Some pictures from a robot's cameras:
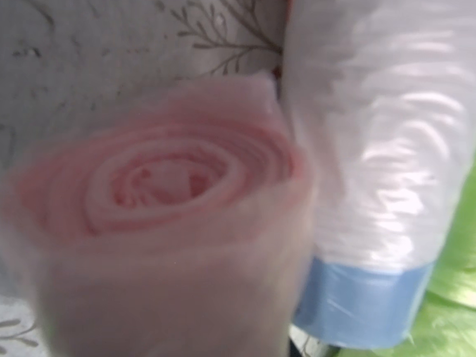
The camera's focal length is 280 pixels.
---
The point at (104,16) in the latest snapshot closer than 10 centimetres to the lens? Yes.
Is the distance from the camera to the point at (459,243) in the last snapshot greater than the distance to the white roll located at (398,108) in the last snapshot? Yes.
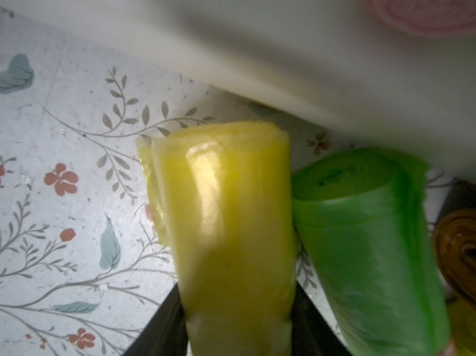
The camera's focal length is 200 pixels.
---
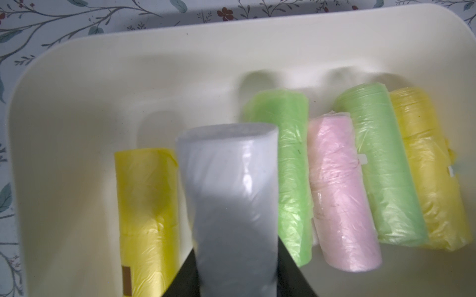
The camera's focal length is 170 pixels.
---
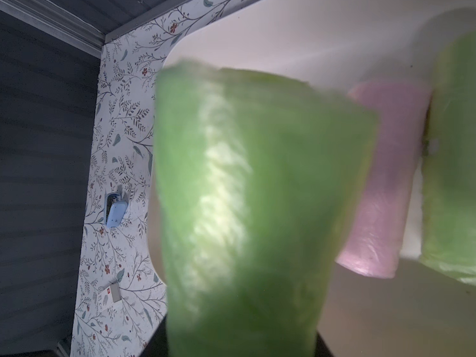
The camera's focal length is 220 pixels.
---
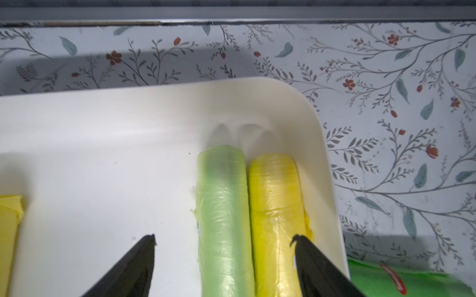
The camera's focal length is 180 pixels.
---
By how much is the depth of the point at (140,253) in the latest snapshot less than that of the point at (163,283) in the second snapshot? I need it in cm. 3.8 centimetres.
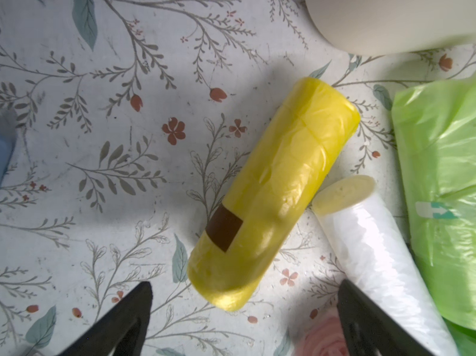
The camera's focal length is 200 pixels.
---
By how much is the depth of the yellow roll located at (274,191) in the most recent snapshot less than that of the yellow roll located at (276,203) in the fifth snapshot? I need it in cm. 5.9 centimetres.
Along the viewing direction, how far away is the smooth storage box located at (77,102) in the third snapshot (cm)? 13.4 centimetres.
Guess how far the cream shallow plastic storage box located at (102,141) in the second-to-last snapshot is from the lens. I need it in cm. 19.0 centimetres.
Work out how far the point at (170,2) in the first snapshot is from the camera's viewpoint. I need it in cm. 6.8 centimetres.
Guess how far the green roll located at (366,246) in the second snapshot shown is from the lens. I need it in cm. 6.3 centimetres.
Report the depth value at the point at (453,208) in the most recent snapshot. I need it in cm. 11.5 centimetres.
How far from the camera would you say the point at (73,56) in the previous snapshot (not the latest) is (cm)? 20.3 centimetres.
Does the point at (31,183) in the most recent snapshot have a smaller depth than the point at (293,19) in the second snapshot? No.
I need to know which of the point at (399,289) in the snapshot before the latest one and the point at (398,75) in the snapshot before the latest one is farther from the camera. The point at (398,75) in the snapshot before the latest one.
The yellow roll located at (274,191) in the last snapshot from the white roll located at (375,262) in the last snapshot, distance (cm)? 7.2 centimetres.
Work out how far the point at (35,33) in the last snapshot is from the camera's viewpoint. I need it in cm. 13.6 centimetres.
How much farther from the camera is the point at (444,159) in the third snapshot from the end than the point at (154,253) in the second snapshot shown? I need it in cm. 2.6 centimetres.
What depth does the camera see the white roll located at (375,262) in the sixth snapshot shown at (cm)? 11.2 centimetres.
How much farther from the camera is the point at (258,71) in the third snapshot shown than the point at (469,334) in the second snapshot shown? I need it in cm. 8.4 centimetres.
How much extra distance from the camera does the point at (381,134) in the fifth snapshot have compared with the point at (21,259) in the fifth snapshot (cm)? 6.9 centimetres.
